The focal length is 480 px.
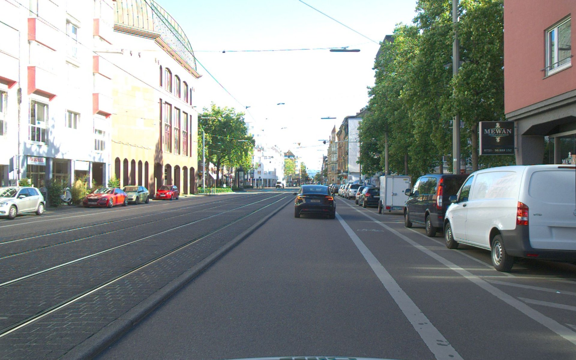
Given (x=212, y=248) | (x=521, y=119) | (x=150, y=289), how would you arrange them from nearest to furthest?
(x=150, y=289) < (x=212, y=248) < (x=521, y=119)

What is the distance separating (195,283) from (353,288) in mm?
2391

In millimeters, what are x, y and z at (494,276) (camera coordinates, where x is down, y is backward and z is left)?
(1655, -8444, -3514)

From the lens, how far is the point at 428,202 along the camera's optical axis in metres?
15.4

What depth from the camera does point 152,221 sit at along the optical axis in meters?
19.3

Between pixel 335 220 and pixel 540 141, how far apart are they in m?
8.65

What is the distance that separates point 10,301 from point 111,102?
116ft

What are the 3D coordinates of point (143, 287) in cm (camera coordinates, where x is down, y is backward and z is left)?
(147, -674, 208)

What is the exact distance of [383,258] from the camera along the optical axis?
10.4m

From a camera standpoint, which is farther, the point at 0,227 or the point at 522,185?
the point at 0,227

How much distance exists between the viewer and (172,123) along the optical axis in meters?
57.5

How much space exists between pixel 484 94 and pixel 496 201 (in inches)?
704

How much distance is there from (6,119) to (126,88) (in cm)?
2221

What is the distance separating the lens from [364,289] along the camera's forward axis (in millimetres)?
7281

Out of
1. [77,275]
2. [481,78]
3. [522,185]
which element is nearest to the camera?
[77,275]

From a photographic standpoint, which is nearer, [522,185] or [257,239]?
[522,185]

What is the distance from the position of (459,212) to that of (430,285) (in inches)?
173

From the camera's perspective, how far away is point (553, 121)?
16334mm

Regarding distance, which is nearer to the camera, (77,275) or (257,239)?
(77,275)

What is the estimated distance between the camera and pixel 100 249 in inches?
426

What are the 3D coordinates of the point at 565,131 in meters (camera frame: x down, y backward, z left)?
(-1.62, -17.94, -10.10)

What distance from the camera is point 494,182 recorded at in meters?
9.55

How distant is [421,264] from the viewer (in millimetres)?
9667
